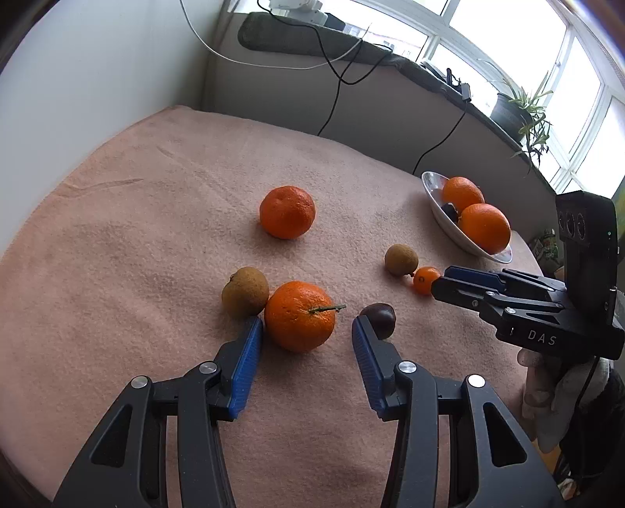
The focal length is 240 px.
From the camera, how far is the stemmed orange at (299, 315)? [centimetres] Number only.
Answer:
11.0
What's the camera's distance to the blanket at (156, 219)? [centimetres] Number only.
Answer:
15.2
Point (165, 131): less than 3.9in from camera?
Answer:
no
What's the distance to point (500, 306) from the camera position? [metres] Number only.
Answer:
0.118
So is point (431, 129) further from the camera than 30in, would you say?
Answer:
no
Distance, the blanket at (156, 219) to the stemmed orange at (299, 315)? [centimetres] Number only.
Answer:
13.0
